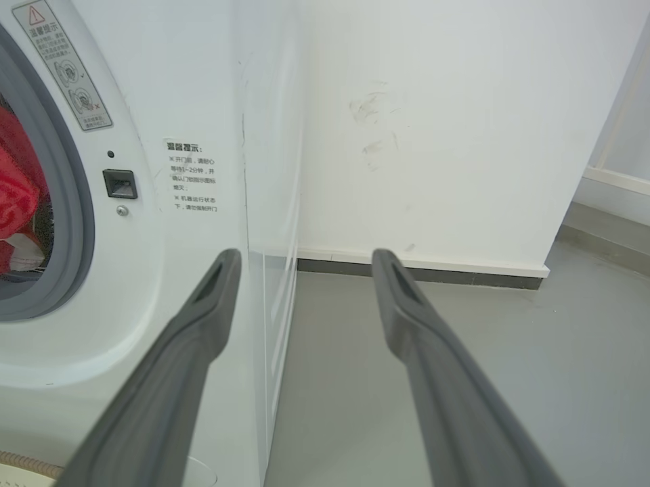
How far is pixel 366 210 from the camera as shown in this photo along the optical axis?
899 millimetres

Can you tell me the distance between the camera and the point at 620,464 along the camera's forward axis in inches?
22.28

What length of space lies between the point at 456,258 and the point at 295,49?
28.47 inches

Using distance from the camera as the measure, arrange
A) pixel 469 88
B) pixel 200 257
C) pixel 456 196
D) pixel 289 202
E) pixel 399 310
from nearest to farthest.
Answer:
1. pixel 399 310
2. pixel 200 257
3. pixel 289 202
4. pixel 469 88
5. pixel 456 196

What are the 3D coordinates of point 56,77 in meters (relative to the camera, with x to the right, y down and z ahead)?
(-0.179, -0.111, 0.204)

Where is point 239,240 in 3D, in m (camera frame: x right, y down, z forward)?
(-0.063, -0.002, 0.242)

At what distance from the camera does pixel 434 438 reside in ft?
0.225

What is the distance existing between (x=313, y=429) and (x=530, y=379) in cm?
46.6

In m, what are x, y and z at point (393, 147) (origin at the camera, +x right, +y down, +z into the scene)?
(0.162, -0.233, 0.814)

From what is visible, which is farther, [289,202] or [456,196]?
[456,196]

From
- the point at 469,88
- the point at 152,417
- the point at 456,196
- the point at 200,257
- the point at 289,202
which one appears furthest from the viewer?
the point at 456,196

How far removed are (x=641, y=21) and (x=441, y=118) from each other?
40.8 centimetres

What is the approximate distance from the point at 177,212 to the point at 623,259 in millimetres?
1451

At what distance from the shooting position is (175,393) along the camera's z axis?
0.209 feet

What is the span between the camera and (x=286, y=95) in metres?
0.377

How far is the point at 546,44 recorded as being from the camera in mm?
690

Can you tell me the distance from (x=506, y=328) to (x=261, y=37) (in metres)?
0.863

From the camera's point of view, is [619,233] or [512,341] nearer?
[512,341]

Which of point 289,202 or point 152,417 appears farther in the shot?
point 289,202

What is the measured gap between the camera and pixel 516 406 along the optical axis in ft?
2.058

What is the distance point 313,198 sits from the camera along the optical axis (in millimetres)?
893

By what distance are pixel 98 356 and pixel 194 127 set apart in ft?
0.936

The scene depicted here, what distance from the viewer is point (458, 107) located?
0.763 meters
